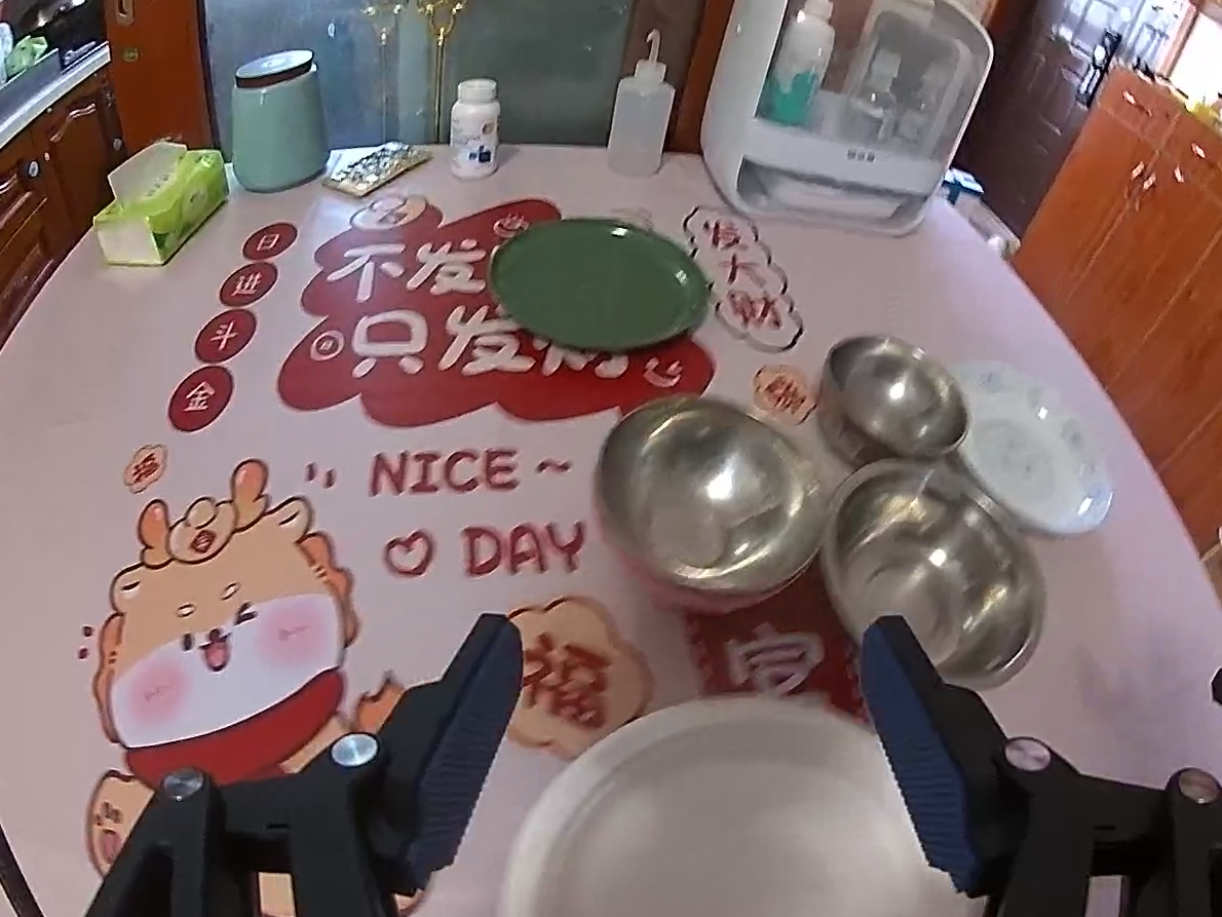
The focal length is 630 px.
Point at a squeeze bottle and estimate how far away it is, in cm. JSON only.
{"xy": [640, 116], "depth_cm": 59.2}
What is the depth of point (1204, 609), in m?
0.427
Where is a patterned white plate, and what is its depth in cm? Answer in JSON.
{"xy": [1033, 445], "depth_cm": 48.8}
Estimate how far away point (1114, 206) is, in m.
1.617
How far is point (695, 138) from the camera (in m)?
0.708
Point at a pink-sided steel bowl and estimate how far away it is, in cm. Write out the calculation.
Position in the image: (710, 496)
Edge pixels: (623, 419), (795, 577)
Size in pixels = √((795 − 623)² + (577 − 419)²) = 234 px
Real size ≈ 12.0 cm
Distance from the camera = focal length × real size ÷ size in pixels = 630 × 12.0 ÷ 234 = 32.3 cm
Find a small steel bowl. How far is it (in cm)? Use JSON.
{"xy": [894, 398], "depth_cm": 43.8}
